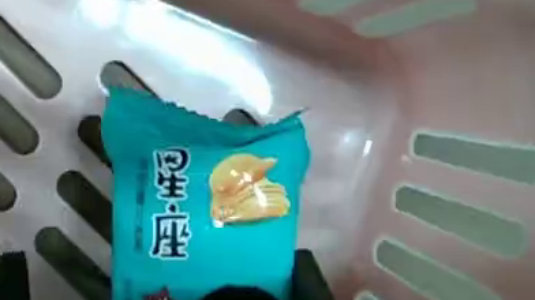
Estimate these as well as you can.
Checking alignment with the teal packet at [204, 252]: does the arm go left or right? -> Right
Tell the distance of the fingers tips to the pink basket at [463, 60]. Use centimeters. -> ~9.9 centimeters
